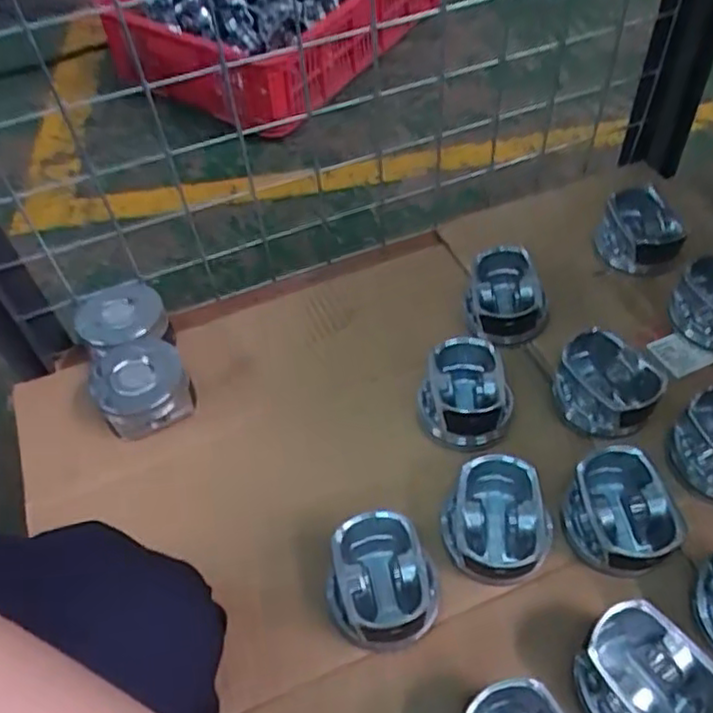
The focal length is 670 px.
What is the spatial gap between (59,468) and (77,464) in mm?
15

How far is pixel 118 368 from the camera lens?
1.784 feet

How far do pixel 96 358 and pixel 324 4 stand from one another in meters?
0.899

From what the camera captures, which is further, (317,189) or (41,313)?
(317,189)

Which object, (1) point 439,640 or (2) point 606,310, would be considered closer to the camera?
(1) point 439,640

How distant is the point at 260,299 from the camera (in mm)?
654

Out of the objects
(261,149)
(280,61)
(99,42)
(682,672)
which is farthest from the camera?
(99,42)

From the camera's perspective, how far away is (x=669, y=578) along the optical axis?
0.454 meters

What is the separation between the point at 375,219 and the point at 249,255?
201 mm

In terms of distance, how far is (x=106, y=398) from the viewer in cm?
51.5

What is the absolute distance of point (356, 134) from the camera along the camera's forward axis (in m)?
1.163

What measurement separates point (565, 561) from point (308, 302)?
0.322m

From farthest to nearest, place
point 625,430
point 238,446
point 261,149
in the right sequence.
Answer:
point 261,149 > point 238,446 > point 625,430

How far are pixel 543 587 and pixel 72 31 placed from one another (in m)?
1.286

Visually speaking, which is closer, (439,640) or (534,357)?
(439,640)

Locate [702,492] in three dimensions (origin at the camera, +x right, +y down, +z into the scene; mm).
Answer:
(253, 99, 488)

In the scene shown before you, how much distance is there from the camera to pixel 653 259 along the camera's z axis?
60.3 cm

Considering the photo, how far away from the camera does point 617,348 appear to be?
51.6 cm

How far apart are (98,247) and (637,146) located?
2.479 ft

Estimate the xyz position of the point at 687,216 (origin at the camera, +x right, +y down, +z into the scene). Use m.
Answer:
(0.333, -0.141, 0.673)

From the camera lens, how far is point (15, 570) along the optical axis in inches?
14.48

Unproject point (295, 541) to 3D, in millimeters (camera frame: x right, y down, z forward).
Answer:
(-44, 135, 487)

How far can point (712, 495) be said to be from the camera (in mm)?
484
